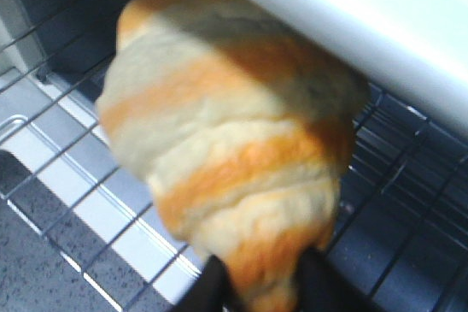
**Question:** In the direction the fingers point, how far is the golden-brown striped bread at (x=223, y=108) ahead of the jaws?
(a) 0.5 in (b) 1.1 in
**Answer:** (a) 0.5 in

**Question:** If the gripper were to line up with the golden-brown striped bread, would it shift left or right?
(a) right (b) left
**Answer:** (b) left

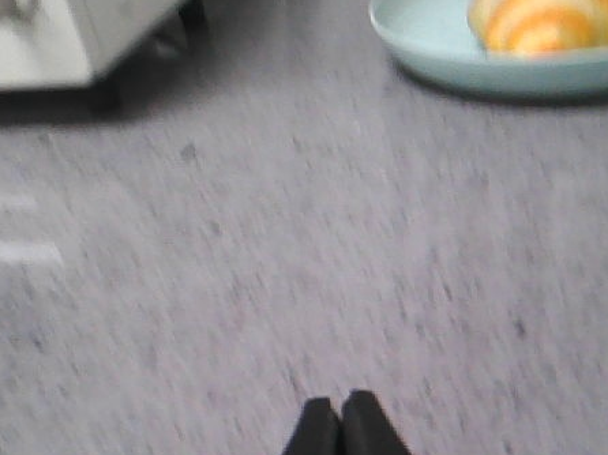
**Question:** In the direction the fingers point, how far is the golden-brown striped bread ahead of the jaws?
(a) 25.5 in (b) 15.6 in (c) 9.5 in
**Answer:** (c) 9.5 in

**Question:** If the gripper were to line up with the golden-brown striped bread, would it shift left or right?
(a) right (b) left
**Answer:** (a) right

